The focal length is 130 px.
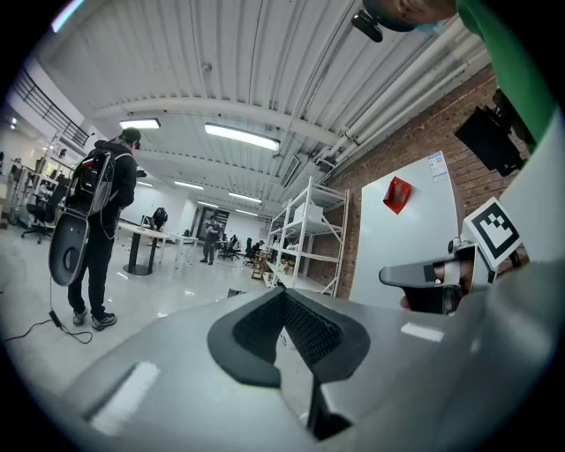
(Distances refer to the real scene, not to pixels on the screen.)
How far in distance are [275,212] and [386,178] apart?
5.115 m

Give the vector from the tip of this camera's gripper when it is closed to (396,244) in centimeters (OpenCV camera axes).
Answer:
(50.7, 3.7, 37.6)

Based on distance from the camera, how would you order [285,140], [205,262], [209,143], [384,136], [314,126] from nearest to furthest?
[384,136]
[314,126]
[285,140]
[209,143]
[205,262]

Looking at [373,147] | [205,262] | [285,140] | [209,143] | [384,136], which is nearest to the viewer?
[384,136]

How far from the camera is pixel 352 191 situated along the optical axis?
178.8cm

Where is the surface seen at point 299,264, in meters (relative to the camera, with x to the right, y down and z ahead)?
(0.399, 0.919, 2.922)

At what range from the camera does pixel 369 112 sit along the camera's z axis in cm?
101.1

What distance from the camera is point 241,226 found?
5635 mm

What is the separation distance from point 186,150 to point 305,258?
4007mm

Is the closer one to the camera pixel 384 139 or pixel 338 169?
pixel 384 139

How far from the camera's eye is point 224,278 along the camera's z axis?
119.59 inches

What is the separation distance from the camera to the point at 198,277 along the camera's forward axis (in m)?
2.511

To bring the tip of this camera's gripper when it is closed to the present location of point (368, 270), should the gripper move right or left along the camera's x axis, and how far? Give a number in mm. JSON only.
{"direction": "right", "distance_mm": 445}

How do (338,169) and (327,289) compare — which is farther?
(338,169)

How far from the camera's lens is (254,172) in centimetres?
347.2

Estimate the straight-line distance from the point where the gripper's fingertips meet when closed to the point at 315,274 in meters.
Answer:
2.350

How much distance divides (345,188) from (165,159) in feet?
15.441

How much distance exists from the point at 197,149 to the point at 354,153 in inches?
136.95

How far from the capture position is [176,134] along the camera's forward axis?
2.182m

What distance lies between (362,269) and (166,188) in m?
7.398

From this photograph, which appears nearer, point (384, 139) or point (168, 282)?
point (384, 139)

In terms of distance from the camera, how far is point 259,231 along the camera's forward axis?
5.834 m

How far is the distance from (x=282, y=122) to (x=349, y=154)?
41.38 inches

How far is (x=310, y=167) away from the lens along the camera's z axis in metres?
2.335

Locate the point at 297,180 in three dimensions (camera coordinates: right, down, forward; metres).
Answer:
(0.361, -0.993, 2.937)

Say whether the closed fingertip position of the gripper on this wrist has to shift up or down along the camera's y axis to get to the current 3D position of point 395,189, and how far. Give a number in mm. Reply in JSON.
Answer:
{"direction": "up", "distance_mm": 226}

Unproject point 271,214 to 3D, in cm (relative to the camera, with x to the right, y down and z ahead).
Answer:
(-45.4, -42.3, 562.6)
